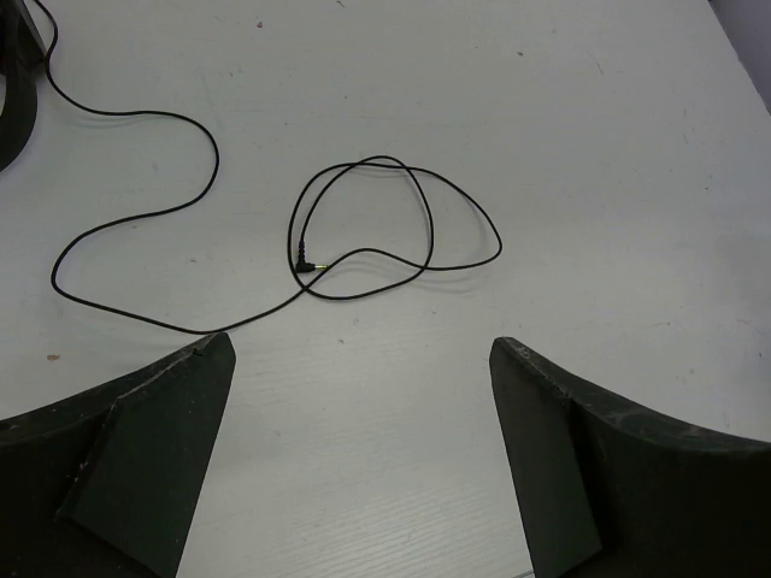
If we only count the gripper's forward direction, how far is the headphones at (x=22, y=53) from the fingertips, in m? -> About 0.263 m
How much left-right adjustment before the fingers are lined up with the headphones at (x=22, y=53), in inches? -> Left 9.9 in
